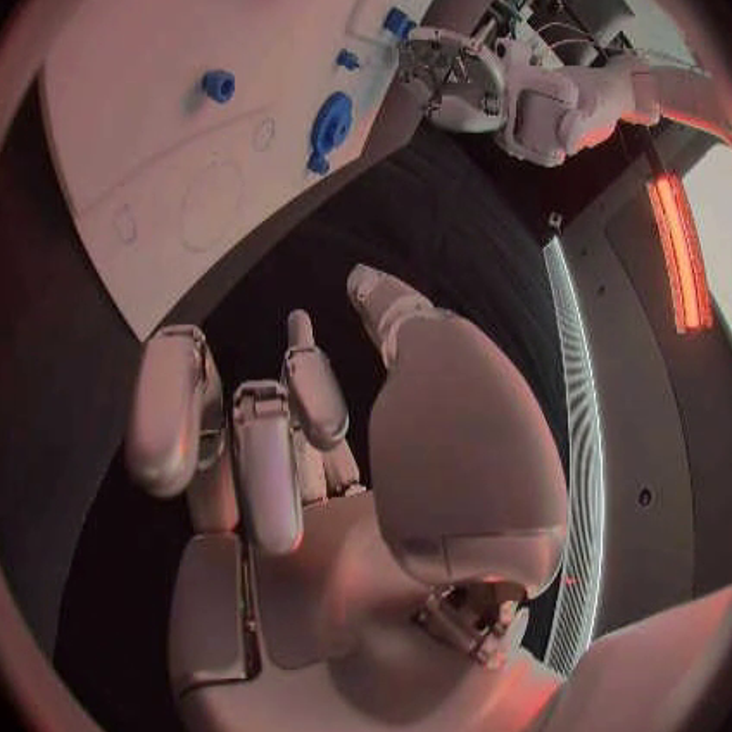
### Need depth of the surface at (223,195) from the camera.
About 5.6 inches

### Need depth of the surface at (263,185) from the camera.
About 7.1 inches

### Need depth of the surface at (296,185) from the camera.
About 9.2 inches

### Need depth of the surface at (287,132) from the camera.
About 6.3 inches

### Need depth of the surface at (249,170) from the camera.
About 5.9 inches

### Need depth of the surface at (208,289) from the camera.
About 8.1 inches

